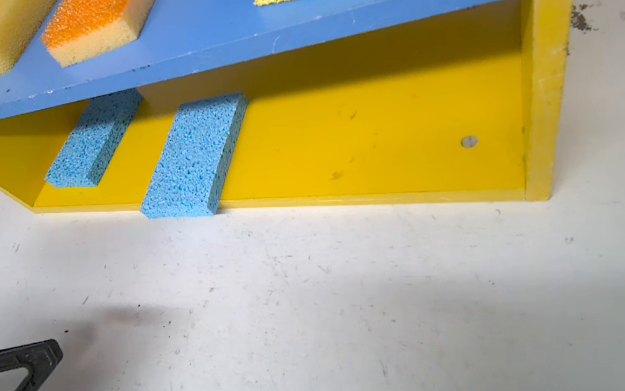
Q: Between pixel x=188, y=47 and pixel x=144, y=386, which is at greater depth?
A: Pixel x=144, y=386.
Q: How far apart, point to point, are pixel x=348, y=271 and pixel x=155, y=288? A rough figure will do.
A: 17 cm.
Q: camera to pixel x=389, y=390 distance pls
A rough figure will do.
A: 23 cm.
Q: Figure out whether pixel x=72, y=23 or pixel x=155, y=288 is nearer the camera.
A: Pixel x=72, y=23.
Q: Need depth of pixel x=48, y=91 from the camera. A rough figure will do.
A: 27 cm.
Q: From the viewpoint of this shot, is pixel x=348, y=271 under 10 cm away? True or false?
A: False.
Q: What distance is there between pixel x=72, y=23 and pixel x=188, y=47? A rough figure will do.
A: 10 cm.
